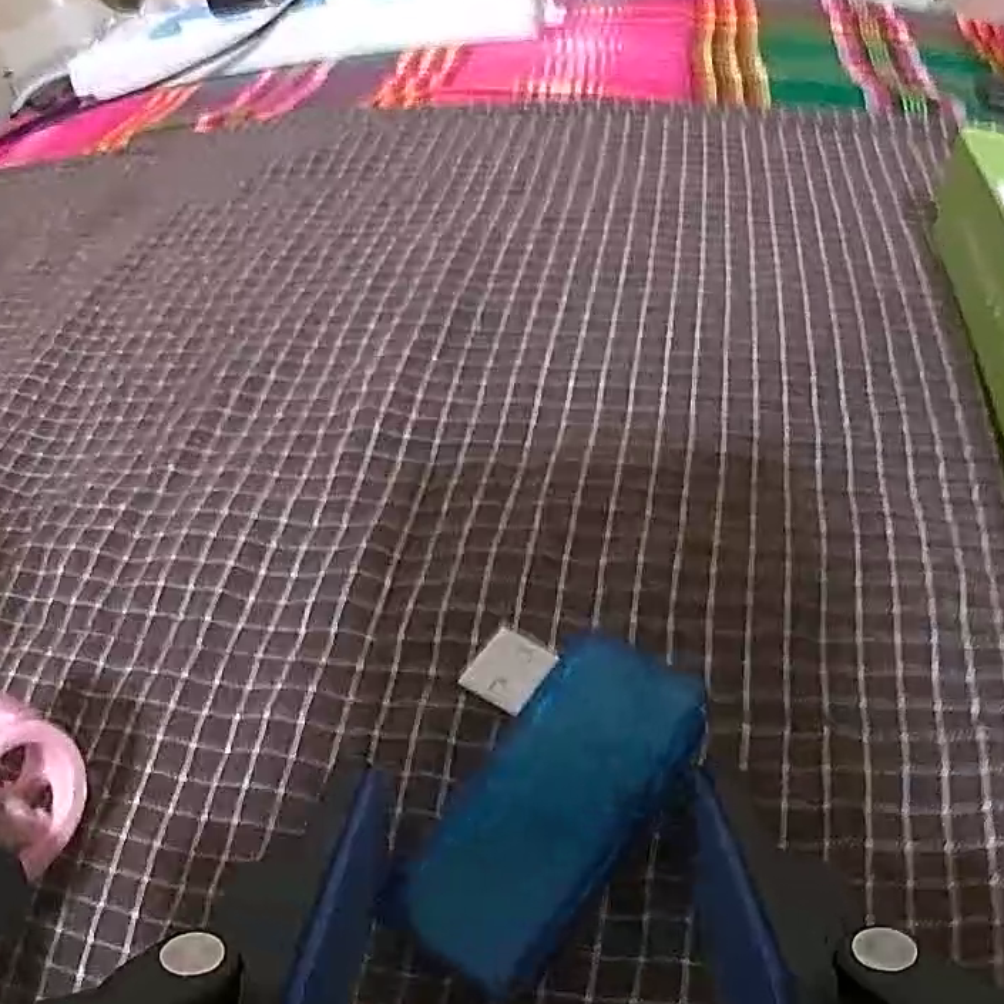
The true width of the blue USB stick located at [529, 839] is 0.02 m.
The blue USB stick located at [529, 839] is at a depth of 0.11 m.
